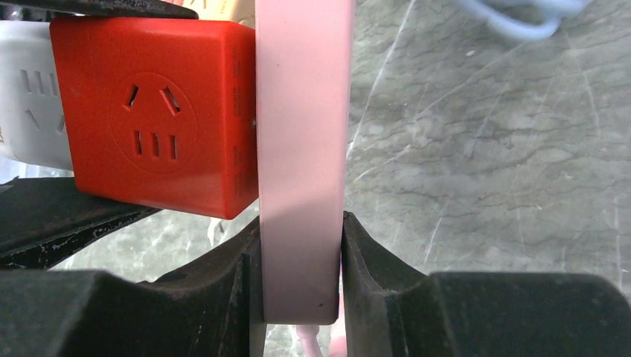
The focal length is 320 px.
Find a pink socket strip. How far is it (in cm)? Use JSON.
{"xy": [303, 27], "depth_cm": 8.9}
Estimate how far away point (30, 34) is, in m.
0.109
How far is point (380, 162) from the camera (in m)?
0.222
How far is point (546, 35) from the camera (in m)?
0.177
